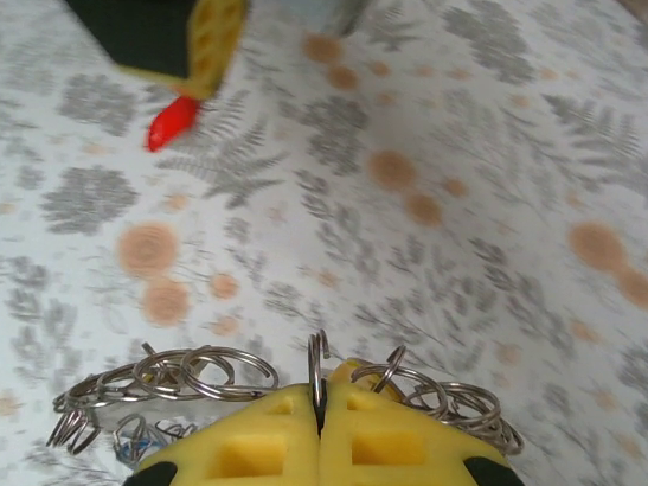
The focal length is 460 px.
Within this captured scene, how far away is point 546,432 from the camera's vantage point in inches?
11.60

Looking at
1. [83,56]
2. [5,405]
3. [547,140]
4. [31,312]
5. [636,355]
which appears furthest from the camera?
[547,140]

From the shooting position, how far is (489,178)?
1.266ft

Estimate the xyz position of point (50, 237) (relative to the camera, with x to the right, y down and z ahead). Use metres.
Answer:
(-0.183, -0.004, 0.303)

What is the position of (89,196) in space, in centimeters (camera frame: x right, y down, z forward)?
(-16.6, -3.3, 32.2)

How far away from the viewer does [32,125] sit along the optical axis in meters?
0.342

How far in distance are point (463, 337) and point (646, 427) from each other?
0.129 meters

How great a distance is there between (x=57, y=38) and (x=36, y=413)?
310 mm

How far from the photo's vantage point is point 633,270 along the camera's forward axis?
363 mm

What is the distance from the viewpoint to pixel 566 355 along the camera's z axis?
32.2 cm

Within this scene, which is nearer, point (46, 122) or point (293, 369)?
point (293, 369)

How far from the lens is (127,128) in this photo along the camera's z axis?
354 mm

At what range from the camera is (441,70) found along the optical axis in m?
0.440

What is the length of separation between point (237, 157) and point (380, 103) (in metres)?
0.139

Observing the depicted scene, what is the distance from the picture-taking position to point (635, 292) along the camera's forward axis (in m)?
0.355

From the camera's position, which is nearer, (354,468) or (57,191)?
(354,468)

